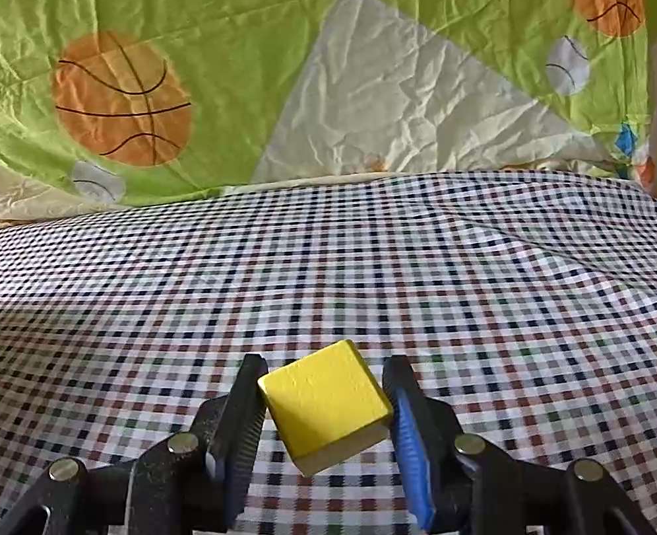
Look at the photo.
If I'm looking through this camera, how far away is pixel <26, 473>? 5.9 in.
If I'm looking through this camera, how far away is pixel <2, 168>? 14.8 in.
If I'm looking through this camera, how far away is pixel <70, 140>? 14.4 in.
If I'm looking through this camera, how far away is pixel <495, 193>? 14.7 in.
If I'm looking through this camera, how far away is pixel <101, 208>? 17.2 in.
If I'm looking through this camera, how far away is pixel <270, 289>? 11.2 in.
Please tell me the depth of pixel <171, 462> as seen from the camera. 2.7 in.
